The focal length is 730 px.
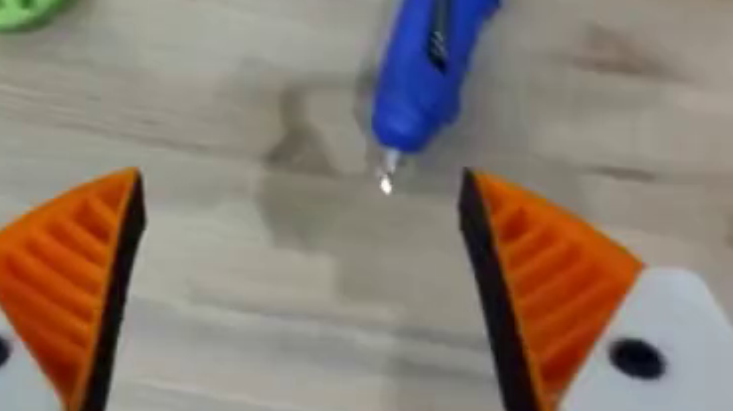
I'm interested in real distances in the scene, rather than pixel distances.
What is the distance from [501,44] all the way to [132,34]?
22.1cm

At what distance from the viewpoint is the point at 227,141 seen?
0.43 metres

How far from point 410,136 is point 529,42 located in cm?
10.1

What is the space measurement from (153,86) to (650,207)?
306mm

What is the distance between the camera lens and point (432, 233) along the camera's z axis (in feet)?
1.46

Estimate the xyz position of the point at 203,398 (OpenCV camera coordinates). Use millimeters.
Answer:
(-101, 119, 449)

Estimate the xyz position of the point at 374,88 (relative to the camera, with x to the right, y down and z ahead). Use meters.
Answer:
(0.004, -0.070, 0.433)

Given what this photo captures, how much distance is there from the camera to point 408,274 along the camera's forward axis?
1.468 ft

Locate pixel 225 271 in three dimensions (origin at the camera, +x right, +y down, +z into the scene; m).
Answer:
(-0.086, 0.040, 0.440)

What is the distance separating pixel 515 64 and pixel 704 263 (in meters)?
0.16

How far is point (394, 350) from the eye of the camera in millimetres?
452

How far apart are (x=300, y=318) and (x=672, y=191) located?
235 mm

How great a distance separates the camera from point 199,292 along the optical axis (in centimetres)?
44.1

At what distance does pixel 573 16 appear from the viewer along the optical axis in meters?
0.44

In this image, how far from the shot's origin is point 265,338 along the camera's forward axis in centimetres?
44.7

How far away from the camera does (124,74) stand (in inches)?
16.65

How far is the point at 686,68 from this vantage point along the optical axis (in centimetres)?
44.4

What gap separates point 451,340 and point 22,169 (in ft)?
0.92
